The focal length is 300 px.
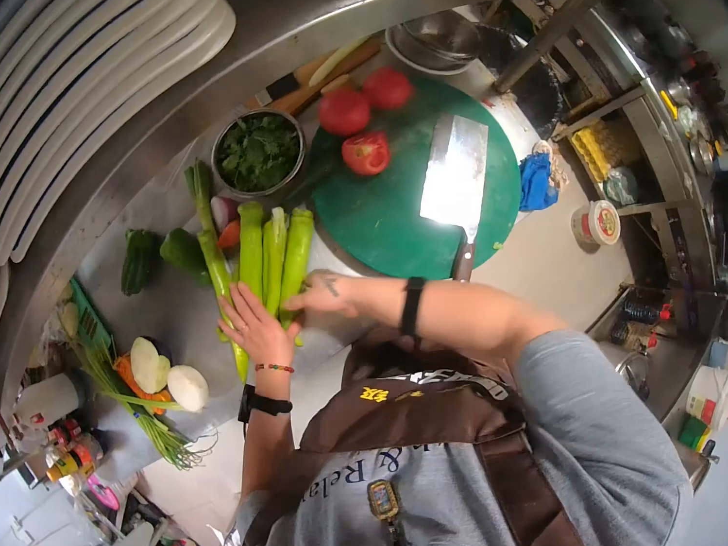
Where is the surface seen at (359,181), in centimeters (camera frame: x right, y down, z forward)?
(-0.8, -16.3, 51.9)

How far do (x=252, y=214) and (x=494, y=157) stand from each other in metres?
0.463

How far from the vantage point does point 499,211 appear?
52.9 cm

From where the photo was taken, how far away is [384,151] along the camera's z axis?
1.588 ft

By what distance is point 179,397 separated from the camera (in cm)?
50.6

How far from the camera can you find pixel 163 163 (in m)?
0.505

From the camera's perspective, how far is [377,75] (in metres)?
0.482

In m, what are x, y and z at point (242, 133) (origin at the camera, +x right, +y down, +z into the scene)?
(-0.227, -0.261, 0.483)

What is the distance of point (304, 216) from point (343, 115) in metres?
0.195

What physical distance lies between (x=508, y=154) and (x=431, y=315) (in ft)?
1.361

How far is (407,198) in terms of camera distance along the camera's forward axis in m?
0.520

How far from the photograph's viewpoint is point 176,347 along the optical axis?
1.846 ft

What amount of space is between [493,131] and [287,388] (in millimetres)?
621

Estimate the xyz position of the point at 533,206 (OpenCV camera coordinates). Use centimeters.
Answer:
(37.3, -15.0, 57.3)

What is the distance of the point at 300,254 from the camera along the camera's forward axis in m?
0.503

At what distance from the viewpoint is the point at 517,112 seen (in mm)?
583
